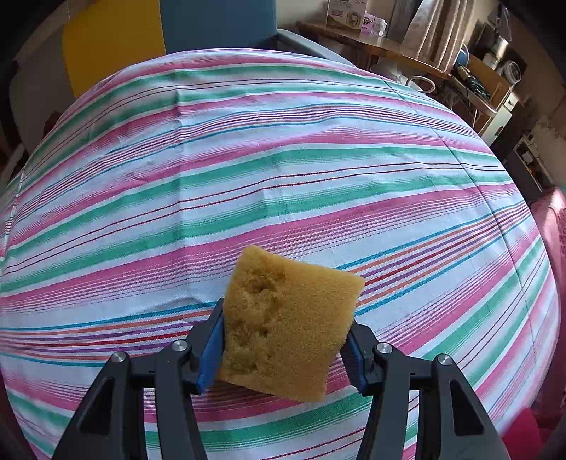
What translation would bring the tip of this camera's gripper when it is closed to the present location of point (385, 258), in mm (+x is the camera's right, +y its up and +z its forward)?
(71, 29, 10)

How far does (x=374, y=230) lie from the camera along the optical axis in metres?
0.148

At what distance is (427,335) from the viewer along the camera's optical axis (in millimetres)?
115

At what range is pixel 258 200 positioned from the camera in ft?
0.498

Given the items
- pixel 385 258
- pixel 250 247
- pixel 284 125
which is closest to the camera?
pixel 250 247

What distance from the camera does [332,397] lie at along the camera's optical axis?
0.100 meters

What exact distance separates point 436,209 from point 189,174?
0.719 ft

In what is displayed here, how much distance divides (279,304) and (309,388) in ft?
0.135

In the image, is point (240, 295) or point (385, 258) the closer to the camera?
point (240, 295)

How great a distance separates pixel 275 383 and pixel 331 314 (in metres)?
0.040

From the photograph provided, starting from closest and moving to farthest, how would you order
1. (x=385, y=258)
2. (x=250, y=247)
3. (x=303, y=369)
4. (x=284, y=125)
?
(x=303, y=369)
(x=250, y=247)
(x=385, y=258)
(x=284, y=125)

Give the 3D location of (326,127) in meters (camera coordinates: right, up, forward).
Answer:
(0.046, 0.121, 0.192)

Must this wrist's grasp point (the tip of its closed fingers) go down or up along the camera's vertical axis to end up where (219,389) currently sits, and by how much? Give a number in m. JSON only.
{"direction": "down", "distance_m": 0.043}

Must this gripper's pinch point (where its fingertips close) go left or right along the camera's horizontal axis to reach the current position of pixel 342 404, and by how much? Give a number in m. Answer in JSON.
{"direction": "right", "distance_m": 0.034}

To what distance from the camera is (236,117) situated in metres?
0.190

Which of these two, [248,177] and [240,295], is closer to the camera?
[240,295]

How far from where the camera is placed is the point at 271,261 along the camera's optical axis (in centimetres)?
10.1

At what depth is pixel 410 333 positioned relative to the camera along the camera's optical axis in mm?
117

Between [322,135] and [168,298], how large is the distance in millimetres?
187

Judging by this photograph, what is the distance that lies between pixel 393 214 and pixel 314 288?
0.348 ft

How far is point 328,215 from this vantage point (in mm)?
150

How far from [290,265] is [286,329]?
1.12 inches

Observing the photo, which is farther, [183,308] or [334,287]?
[183,308]

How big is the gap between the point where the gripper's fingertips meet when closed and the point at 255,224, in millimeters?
57

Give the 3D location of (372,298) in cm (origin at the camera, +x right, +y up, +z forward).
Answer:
(5.8, -3.2, 12.7)

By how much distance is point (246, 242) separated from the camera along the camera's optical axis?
0.139 meters

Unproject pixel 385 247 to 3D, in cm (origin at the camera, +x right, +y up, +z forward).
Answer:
(7.4, 0.0, 14.2)
